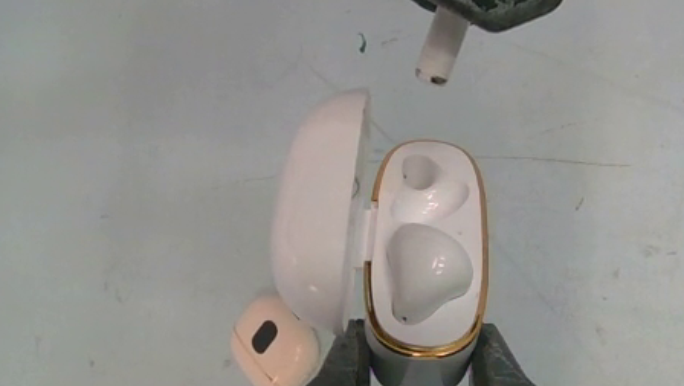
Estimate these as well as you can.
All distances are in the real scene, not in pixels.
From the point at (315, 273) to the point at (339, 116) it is 1.2in.
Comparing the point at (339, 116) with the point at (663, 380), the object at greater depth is the point at (663, 380).
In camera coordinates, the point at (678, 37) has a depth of 10.6in.
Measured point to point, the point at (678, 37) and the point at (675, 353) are 5.3in apart.
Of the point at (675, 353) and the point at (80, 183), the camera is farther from the point at (80, 183).
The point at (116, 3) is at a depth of 21.3in.
